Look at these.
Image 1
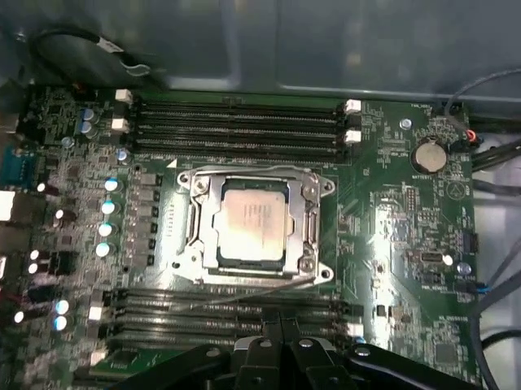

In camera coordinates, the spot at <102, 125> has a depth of 8.6 inches.
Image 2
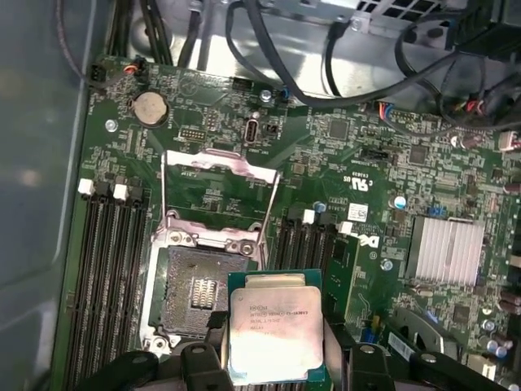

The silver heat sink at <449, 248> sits 8.3 inches from the camera.
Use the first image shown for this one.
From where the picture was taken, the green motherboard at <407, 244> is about 8.1 inches away.
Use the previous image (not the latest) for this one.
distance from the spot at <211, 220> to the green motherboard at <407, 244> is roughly 4.9 inches
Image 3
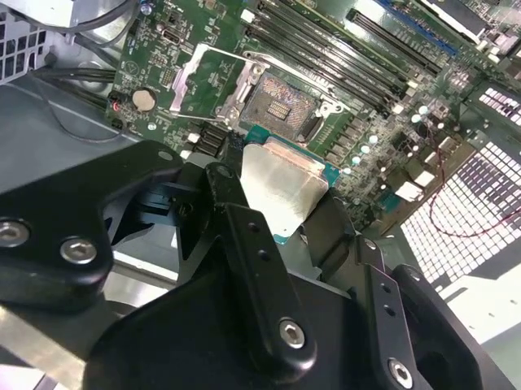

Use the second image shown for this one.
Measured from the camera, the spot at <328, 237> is 8.3 inches away.
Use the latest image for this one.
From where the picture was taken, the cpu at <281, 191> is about 5.8 inches away.
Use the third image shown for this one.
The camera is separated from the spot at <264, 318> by 2.4 inches.
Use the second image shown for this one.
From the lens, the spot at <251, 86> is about 8.2 inches away.
